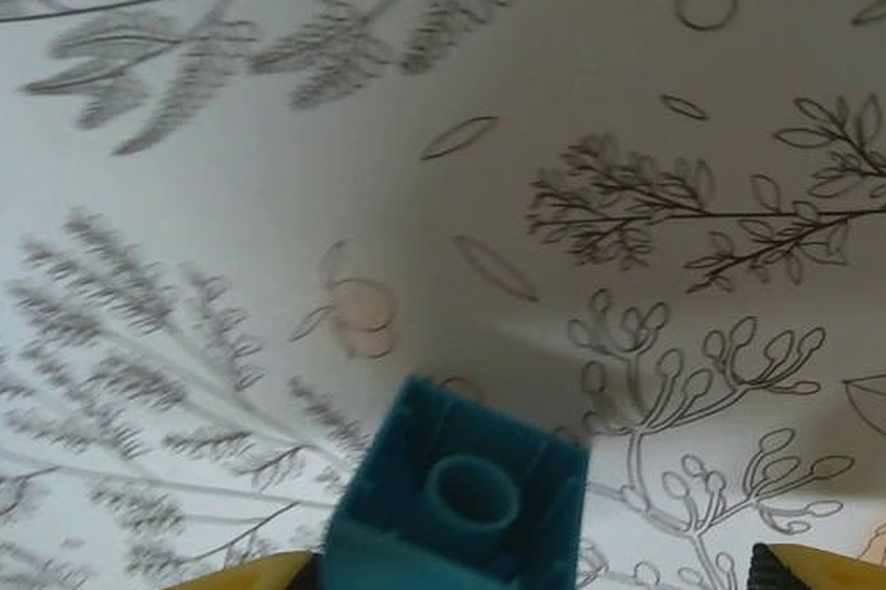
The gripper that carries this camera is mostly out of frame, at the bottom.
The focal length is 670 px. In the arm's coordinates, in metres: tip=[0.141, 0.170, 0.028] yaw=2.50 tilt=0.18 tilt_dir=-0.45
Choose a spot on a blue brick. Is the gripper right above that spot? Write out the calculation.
Blue brick: at (451, 542)
Where the gripper would land: (540, 578)
Error right in the image ≈ -0.010 m
Error up in the image ≈ 0.010 m
Image right, in the arm's axes = (cos(yaw), sin(yaw)) = (cos(2.50), sin(2.50)) = (-0.801, 0.598)
Image up, in the arm's axes = (-sin(yaw), cos(yaw)) = (-0.598, -0.801)
Move = error right × image right + error up × image up = -0.010 × (-0.801, 0.598) + 0.010 × (-0.598, -0.801) = (0.002, -0.014) m
New position = tip + move = (0.141, 0.170) + (0.002, -0.014) = (0.143, 0.156) m
Distance to move = √(0.002² + (-0.014)²) = 0.014 m
Lined up (within 0.02 m)? 0.014 < 0.02, so yes
